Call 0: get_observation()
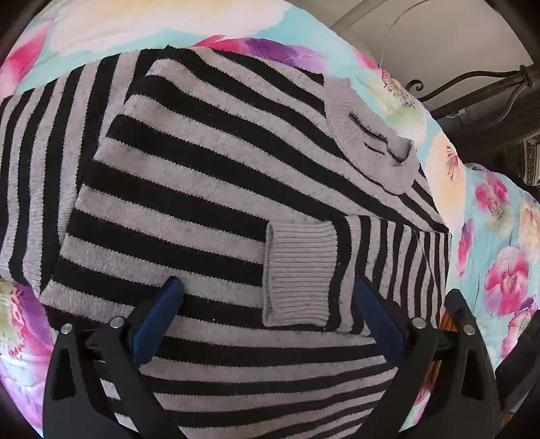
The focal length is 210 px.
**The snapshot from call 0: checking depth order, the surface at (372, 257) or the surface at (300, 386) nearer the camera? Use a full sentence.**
When the surface at (372, 257) and the surface at (300, 386) are compared by distance to the camera, the closer is the surface at (300, 386).

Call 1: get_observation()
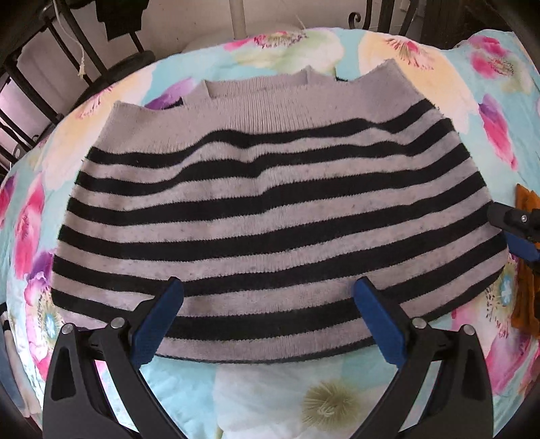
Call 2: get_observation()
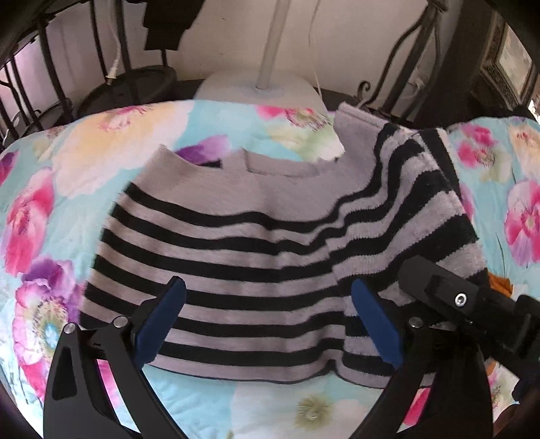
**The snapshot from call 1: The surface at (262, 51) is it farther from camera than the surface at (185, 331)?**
Yes

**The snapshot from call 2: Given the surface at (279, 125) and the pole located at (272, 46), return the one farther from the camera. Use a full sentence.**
Of the surface at (279, 125) and the pole located at (272, 46), the one with the larger depth is the pole located at (272, 46).

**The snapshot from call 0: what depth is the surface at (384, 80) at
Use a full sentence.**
The range from the camera to the surface at (384, 80) is 18.2 centimeters.

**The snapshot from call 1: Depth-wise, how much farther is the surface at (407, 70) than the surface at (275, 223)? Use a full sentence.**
Relative to the surface at (275, 223), the surface at (407, 70) is further back by 4.4 centimeters.

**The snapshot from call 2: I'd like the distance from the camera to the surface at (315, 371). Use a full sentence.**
From the lens, the surface at (315, 371) is about 16.1 centimeters away.

